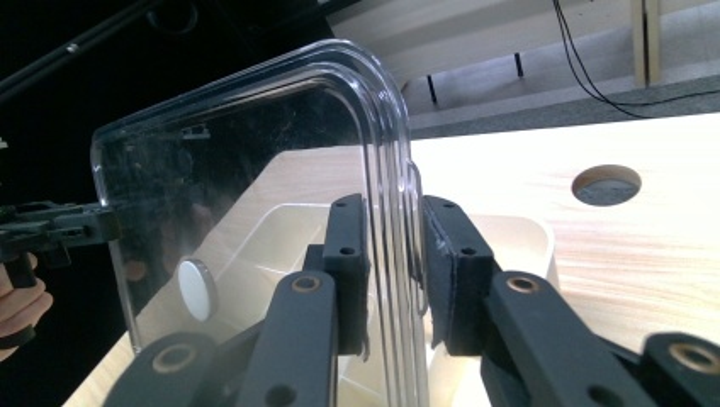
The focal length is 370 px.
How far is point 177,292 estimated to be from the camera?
0.883ft

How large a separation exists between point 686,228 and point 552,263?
12.6 cm

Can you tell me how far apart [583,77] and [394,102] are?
5.417 feet

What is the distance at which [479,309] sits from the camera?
77 millimetres

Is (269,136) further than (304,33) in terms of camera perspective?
No

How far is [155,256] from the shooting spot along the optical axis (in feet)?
0.913

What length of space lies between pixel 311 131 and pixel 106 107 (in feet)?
4.311

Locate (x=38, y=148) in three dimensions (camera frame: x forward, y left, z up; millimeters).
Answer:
(1041, 913, 156)

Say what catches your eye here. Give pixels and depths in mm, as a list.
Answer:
- tray [518,229]: 243 mm

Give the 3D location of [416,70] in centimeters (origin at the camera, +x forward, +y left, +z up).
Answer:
(159.9, -24.9, 57.6)

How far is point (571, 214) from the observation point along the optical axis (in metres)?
0.309

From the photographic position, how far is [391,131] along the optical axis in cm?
10.3

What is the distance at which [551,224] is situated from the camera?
12.30 inches

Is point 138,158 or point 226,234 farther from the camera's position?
point 138,158

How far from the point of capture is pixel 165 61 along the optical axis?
52.20 inches

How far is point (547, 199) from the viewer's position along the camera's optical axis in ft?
1.086

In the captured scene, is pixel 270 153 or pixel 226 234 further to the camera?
pixel 226 234

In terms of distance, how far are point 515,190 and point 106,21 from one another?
1374mm
